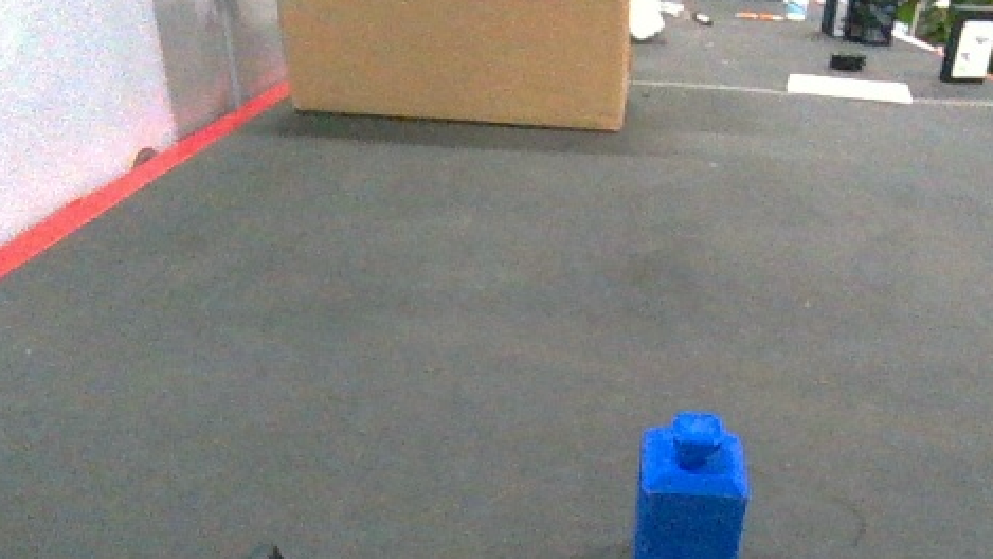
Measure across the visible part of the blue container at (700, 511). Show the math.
True size ≈ 4.6 cm
Edges: (639, 507), (744, 514)
Apparent size = √((744 - 639)² + (514 - 507)²) = 105 px
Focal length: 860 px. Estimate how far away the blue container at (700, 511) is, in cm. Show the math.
Depth = focal length · true size / apparent size = 860 · 4.6 / 105 = 37.7 cm
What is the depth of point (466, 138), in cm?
109.9
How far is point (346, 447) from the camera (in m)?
0.503
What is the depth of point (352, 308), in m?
0.665
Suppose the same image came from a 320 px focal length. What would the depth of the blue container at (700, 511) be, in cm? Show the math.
Depth = focal length · true size / apparent size = 320 · 4.6 / 105 = 14.0 cm
